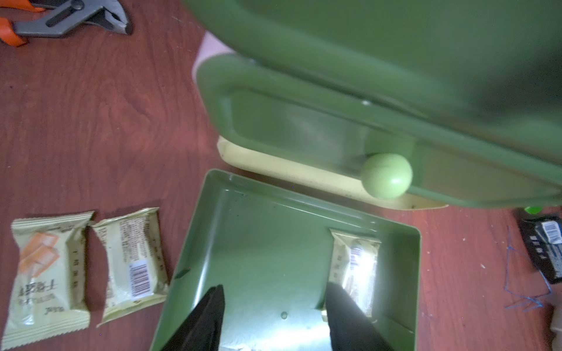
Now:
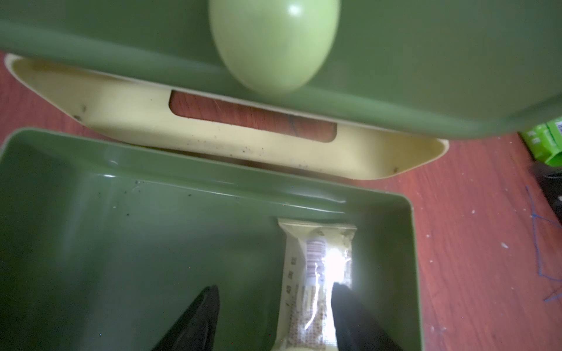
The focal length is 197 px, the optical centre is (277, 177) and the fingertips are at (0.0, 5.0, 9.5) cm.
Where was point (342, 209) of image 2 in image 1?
[372, 228]
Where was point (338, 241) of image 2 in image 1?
[369, 249]
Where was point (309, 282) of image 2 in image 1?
[350, 272]
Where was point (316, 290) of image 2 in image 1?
[354, 278]
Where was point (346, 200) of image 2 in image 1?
[376, 222]
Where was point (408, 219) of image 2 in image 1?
[417, 242]
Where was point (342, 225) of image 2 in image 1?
[371, 238]
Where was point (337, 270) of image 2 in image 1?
[367, 267]
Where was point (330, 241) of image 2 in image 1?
[365, 248]
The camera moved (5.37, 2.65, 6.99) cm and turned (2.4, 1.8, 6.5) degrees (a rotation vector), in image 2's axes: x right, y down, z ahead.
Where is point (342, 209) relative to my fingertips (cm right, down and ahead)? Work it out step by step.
Match in image 1: (372, 228)
Lens distortion: small
Without the rotation = (372, 228) rotated by (-2.4, -1.8, -6.5) degrees = (371, 225)
Parallax in x = 371 - 342 = 29 px
Pixels from centre = 371 - 277 = 94 px
Depth = (focal length * move right - pixels from centre * move ahead) / parallax = (197 * 5.37 - 94 * 6.99) / 29 = (1057.89 - 657.06) / 29 = 400.83 / 29 = 13.8 cm
Right of the camera: about 4.6 cm
Down from the camera: about 2.1 cm
From the fingertips = (right, down, depth) - fingertips = (4.6, 2.1, 13.8) - (0.0, 5.0, 9.5) = (4.6, -2.9, 4.3) cm
If I closed now, would that point be between the fingertips? no
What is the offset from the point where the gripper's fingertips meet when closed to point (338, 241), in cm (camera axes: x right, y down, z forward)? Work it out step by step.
Match in image 1: (369, 249)
Lens distortion: small
Without the rotation = (369, 249) rotated by (-2.4, -1.8, -6.5) degrees = (371, 247)
Parallax in x = 371 - 338 = 33 px
Pixels from centre = 371 - 277 = 94 px
Depth = (focal length * move right - pixels from centre * move ahead) / parallax = (197 * 5.37 - 94 * 6.99) / 33 = (1057.89 - 657.06) / 33 = 400.83 / 33 = 12.1 cm
Right of the camera: about 3.8 cm
Down from the camera: about 3.7 cm
From the fingertips = (right, down, depth) - fingertips = (3.8, 3.7, 12.1) - (0.0, 5.0, 9.5) = (3.8, -1.3, 2.6) cm
If I closed now, would that point be between the fingertips? no
